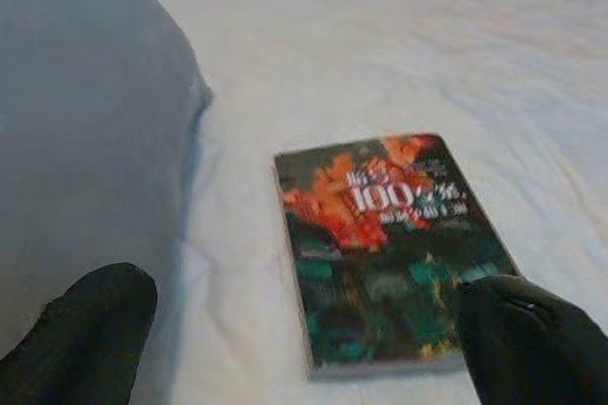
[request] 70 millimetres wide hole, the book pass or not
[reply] No
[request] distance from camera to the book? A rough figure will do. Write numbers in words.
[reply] Three hundred twenty-eight millimetres
